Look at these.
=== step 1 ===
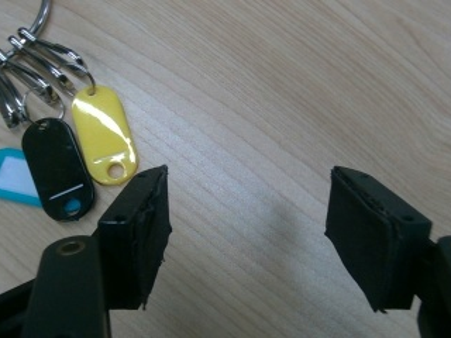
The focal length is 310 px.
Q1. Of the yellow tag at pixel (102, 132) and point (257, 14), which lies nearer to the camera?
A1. yellow tag at pixel (102, 132)

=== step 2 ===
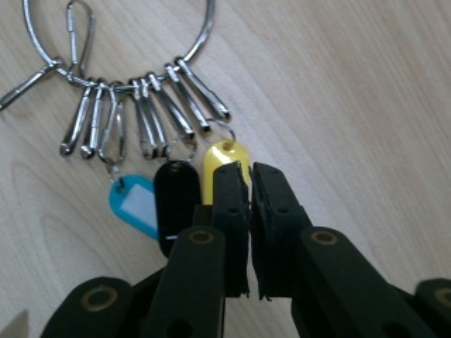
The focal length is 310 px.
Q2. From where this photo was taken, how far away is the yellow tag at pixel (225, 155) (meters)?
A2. 0.144

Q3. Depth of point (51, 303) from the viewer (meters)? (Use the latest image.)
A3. 0.142

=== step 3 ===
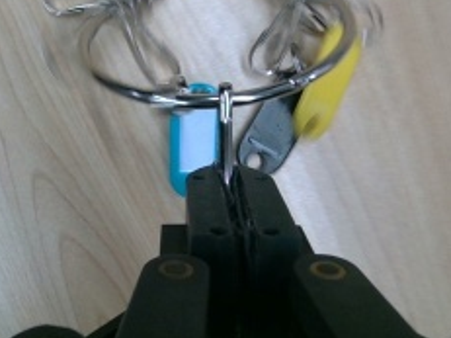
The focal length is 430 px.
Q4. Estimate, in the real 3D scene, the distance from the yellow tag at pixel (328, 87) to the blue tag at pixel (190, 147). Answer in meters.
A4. 0.060

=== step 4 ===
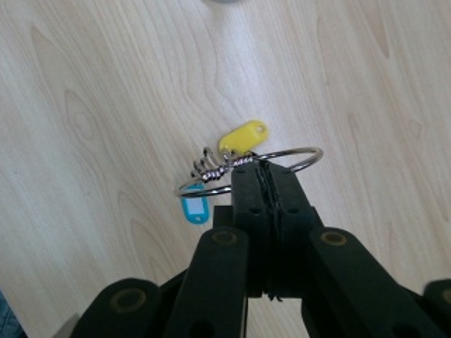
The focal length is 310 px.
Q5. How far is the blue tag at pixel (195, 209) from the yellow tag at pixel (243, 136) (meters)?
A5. 0.078

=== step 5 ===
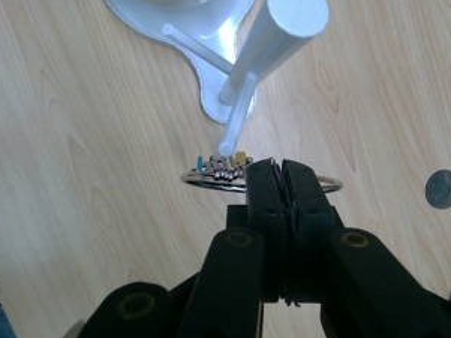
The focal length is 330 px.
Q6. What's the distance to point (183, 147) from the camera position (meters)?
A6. 0.353

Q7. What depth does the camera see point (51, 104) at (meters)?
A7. 0.338

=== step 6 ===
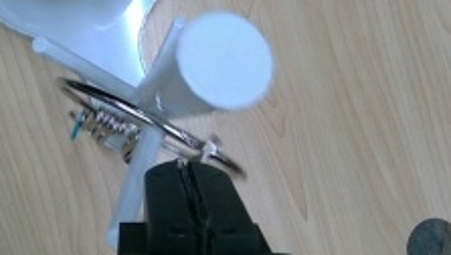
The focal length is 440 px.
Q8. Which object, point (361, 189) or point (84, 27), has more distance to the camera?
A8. point (361, 189)

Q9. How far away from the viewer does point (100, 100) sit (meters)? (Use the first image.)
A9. 0.139

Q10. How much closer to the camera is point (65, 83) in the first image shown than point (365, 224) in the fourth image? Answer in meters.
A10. 0.157

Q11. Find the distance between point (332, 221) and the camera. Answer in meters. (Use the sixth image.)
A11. 0.386

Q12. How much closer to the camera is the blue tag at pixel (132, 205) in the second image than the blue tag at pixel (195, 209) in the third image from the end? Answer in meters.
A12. 0.130

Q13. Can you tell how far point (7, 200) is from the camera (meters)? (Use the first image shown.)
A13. 0.128

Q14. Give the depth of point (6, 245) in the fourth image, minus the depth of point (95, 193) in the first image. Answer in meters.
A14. 0.141

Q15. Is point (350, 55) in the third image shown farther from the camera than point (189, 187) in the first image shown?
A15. Yep.

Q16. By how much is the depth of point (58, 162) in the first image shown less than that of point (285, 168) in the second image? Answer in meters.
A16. 0.023

